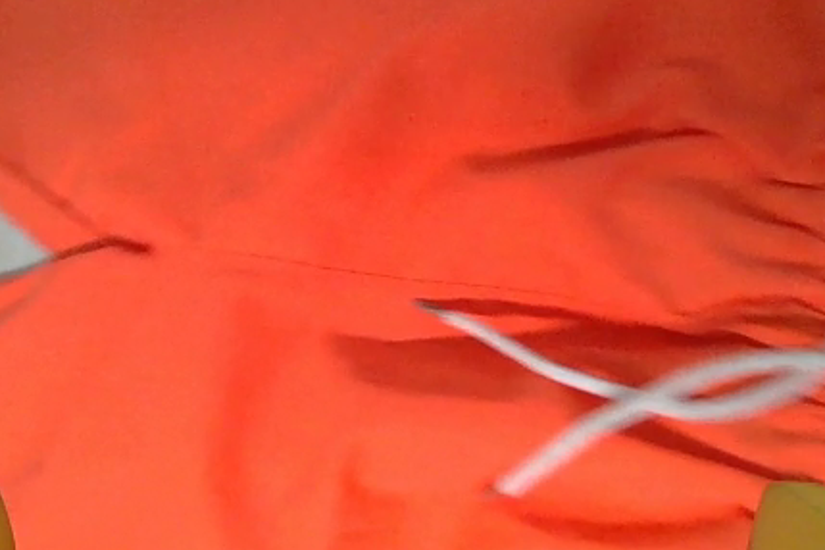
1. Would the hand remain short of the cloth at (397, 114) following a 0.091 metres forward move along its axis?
yes
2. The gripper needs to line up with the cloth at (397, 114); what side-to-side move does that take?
right 0.008 metres
